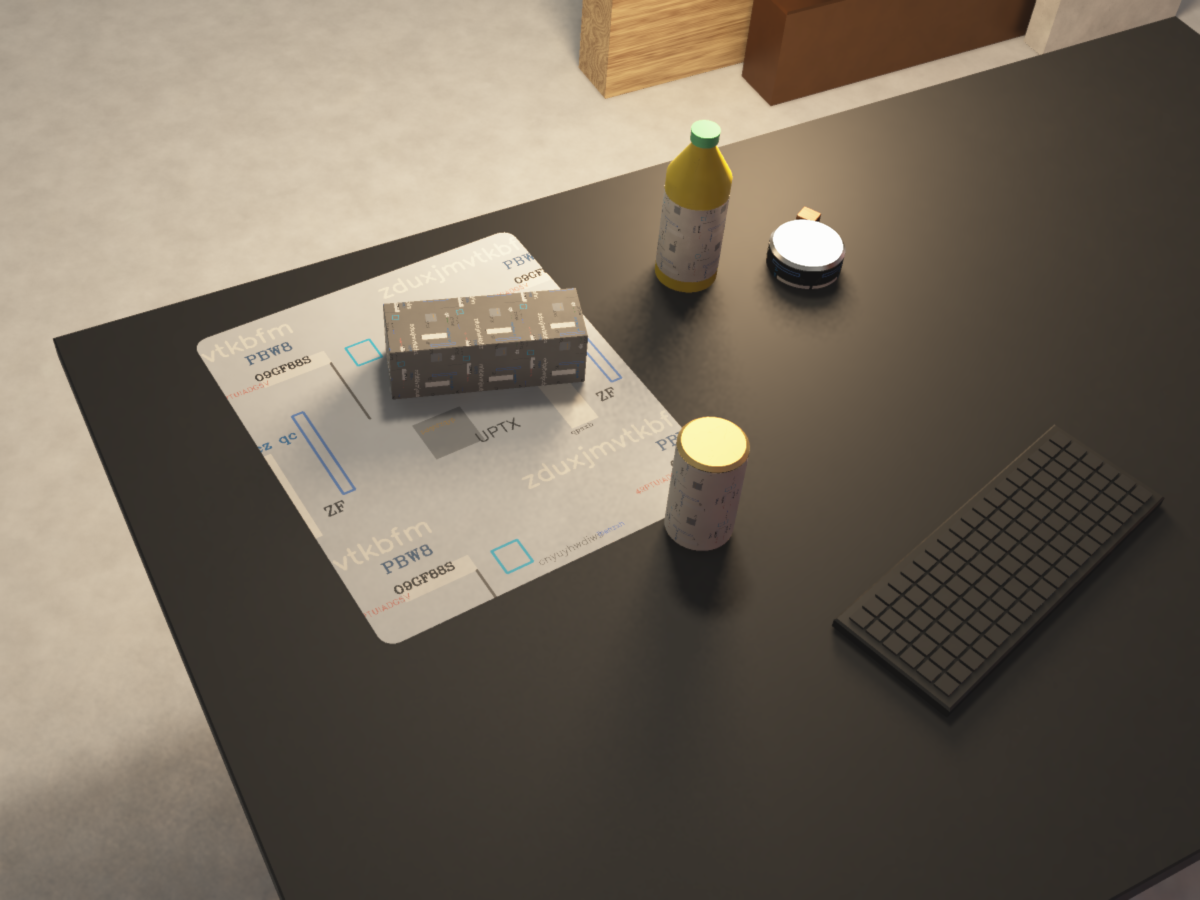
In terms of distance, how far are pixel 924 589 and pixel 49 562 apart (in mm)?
1280

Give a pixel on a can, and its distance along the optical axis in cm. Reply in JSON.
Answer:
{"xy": [805, 254], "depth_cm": 163.2}

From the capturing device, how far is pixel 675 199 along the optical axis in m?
1.547

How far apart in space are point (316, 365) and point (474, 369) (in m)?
0.169

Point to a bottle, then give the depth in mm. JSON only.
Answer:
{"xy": [694, 212], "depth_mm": 1547}

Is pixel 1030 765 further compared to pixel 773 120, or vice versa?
pixel 773 120

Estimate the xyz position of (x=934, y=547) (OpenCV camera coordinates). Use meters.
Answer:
(0.314, 0.092, 1.395)

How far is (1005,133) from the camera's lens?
6.110 ft

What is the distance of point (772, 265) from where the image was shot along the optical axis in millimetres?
1646

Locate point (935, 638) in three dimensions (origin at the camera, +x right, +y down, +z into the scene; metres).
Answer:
(0.300, 0.168, 1.326)

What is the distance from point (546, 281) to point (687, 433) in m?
0.371

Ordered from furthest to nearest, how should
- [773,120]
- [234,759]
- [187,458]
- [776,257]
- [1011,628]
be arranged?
[773,120] > [776,257] > [187,458] > [1011,628] > [234,759]

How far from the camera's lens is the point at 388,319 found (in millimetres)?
1478

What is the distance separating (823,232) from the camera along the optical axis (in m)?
1.659

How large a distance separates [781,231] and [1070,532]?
471 millimetres

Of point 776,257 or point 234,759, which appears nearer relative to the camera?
point 234,759

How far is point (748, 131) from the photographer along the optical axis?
111.37 inches

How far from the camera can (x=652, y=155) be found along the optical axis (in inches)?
108.72

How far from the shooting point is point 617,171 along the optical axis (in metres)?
2.724
